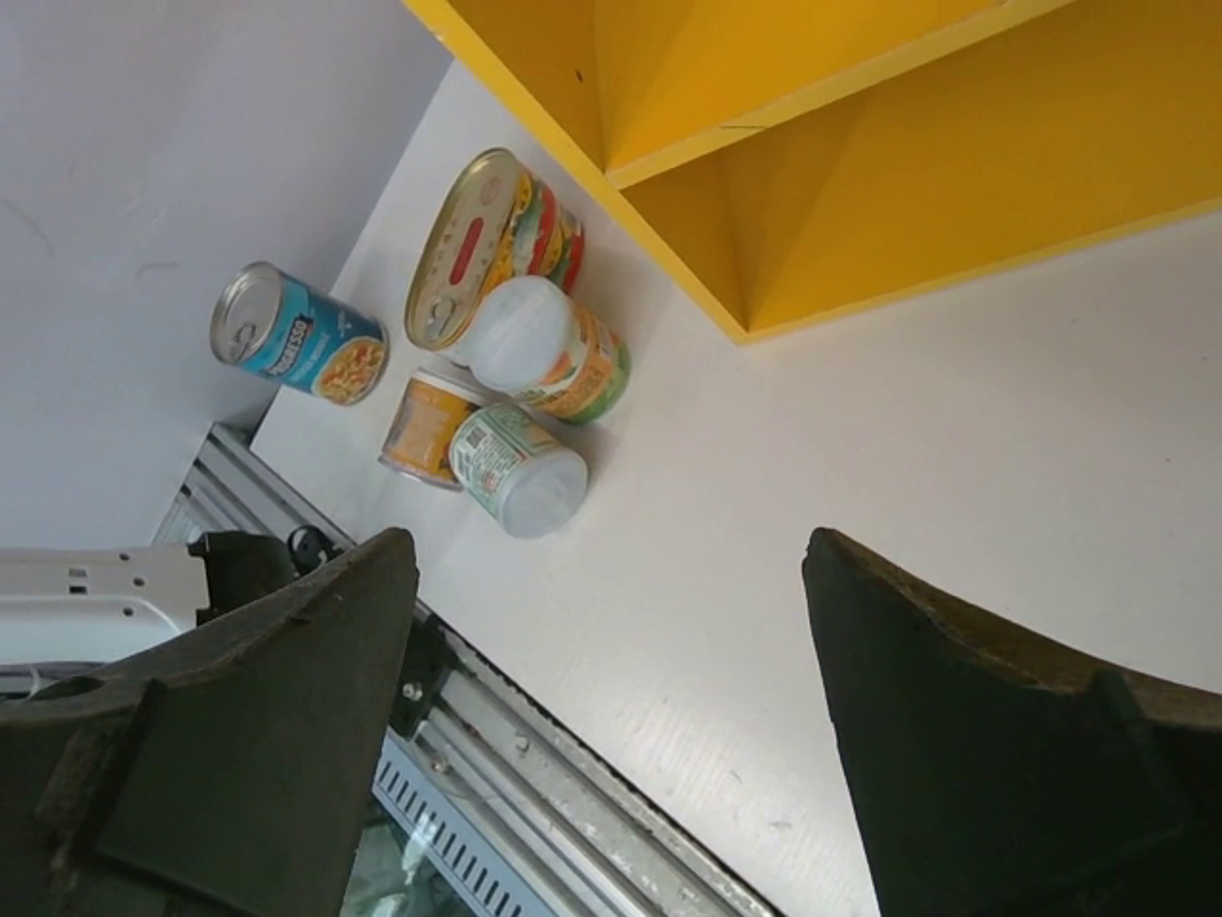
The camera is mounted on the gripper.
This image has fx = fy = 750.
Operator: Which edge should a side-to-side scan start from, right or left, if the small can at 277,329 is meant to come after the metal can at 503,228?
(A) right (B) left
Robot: A
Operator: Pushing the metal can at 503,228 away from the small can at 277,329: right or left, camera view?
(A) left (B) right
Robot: B
